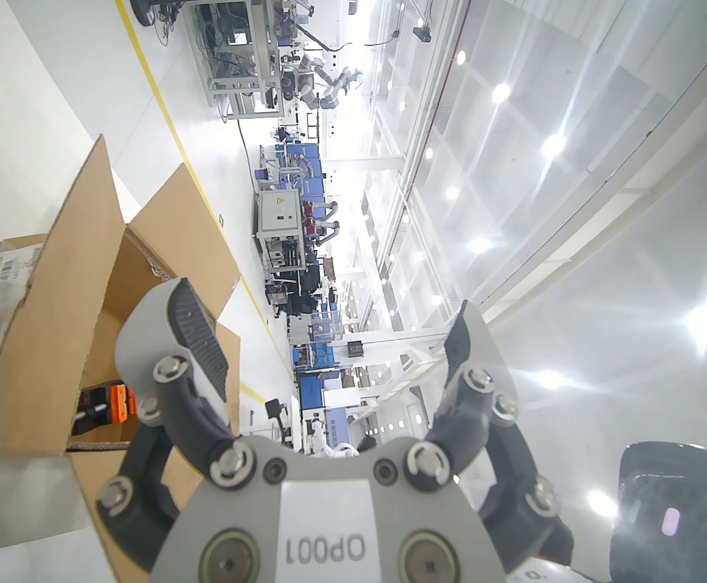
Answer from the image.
Judging by eye, the surface at (183,429) is seven centimetres from the camera.
The distance between the lens and the surface at (227,26) is two hundred thirty centimetres.
In this image, the depth of the surface at (554,292) is roughly three hundred twenty-seven centimetres.
When the surface at (379,397) and the surface at (563,146) are compared by camera distance, the farther is the surface at (379,397).
Measured from the camera, the closer of the surface at (302,475) and the surface at (373,117) is the surface at (302,475).
Measured in 3D, the distance from the surface at (563,146) to the surface at (554,292) is one hundred seventy-five centimetres.
Between the surface at (373,117) and the surface at (183,429), the distance is eight hundred thirty-eight centimetres.
